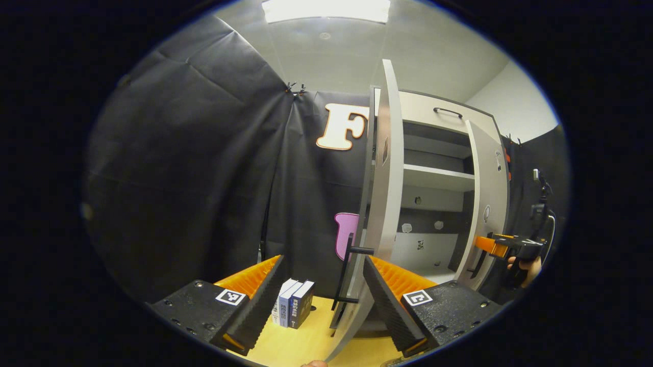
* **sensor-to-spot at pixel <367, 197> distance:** 404 millimetres
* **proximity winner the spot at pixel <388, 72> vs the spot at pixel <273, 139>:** the spot at pixel <388, 72>
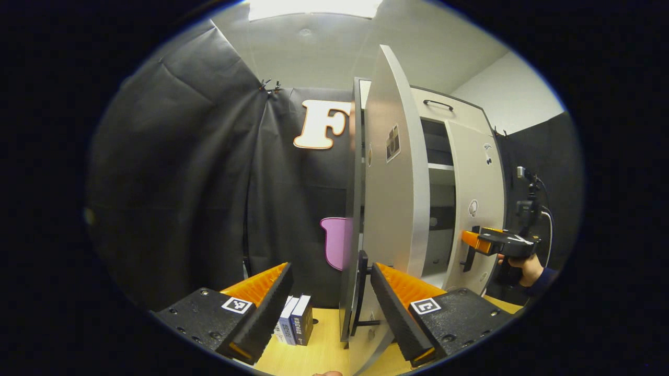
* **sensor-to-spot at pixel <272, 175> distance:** 646 millimetres
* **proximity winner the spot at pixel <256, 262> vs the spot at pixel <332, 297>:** the spot at pixel <256, 262>
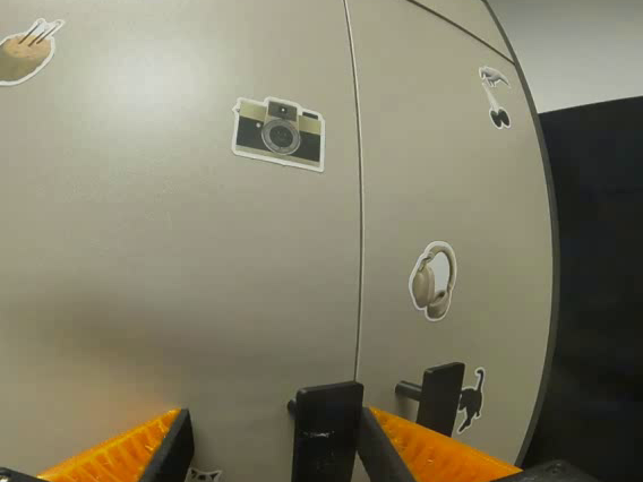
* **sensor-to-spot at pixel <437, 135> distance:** 233 millimetres
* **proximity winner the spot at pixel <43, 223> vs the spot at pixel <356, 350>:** the spot at pixel <43, 223>
